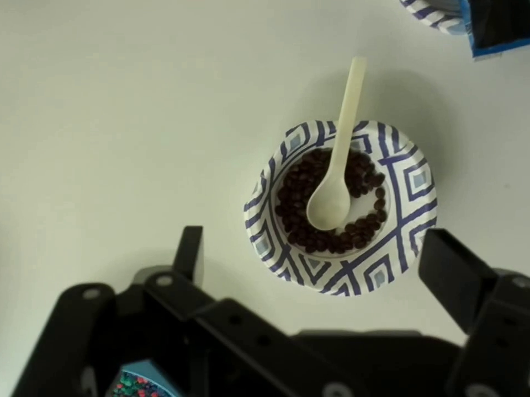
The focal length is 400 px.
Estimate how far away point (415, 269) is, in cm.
36.6
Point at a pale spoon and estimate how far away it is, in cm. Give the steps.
Position in the image: (333, 187)
Edge pixels: (322, 230), (366, 67)
Span in pixels = sqrt((366 - 322)^2 + (230 - 67)^2) = 169 px
True span ≈ 13.7 cm
Depth = focal length * true span / span in pixels = 400 * 13.7 / 169 = 32.4 cm
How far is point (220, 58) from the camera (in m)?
0.329
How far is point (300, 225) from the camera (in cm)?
34.9
